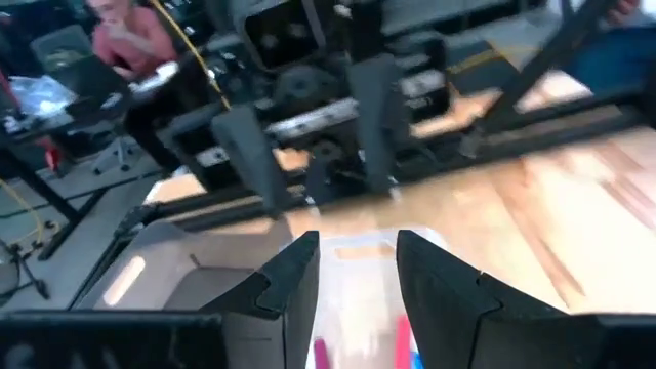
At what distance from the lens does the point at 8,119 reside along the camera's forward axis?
1817mm

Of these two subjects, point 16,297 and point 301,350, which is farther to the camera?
point 16,297

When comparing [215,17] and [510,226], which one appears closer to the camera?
[510,226]

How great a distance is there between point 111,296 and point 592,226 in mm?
477

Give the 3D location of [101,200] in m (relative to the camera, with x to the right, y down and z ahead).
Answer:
(-1.740, 0.096, 2.499)

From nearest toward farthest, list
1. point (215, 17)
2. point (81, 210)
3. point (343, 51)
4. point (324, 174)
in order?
point (343, 51) < point (324, 174) < point (215, 17) < point (81, 210)

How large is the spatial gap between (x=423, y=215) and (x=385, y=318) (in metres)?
0.131

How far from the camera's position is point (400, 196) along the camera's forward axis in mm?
411

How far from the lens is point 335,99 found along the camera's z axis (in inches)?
8.54

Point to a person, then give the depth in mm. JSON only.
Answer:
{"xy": [122, 37], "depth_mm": 1831}

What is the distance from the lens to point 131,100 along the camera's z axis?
1.567 meters

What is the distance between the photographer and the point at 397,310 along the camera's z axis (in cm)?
29.6

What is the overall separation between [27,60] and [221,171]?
12.000ft

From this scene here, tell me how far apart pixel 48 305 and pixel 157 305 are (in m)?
1.940

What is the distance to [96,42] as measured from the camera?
184.5 cm

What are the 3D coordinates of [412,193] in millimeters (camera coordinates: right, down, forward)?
(101, 7, 410)

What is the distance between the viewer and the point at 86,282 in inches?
17.28

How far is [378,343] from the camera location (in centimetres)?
27.9
